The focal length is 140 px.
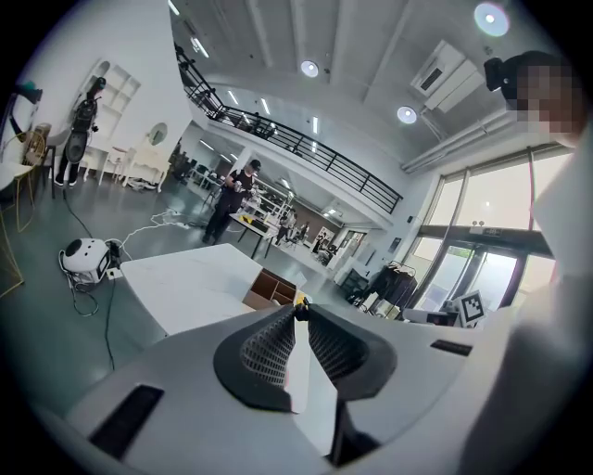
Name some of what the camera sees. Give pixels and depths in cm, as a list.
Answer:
- box (271, 289): 62.4 cm

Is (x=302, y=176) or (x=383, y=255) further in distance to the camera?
(x=302, y=176)

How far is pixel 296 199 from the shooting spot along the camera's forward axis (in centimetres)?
568.9

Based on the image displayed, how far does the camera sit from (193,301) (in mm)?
381

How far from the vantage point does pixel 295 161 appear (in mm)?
3993

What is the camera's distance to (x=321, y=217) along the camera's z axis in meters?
5.661

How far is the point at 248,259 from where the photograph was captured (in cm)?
91.0

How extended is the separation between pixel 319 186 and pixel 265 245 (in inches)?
94.83

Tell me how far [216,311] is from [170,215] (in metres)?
2.822

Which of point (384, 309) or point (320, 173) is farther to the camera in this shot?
point (320, 173)

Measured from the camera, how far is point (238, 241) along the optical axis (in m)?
2.998

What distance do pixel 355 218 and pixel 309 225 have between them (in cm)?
182.4

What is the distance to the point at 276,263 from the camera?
3.307 m

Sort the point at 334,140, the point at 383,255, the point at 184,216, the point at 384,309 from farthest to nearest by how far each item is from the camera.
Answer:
the point at 334,140, the point at 383,255, the point at 384,309, the point at 184,216

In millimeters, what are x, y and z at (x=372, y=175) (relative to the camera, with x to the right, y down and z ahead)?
(2406, -1959, 4023)

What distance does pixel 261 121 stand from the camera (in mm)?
4584

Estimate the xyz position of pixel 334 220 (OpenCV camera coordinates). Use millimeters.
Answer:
(1498, -658, 5633)

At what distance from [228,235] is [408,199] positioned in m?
5.281
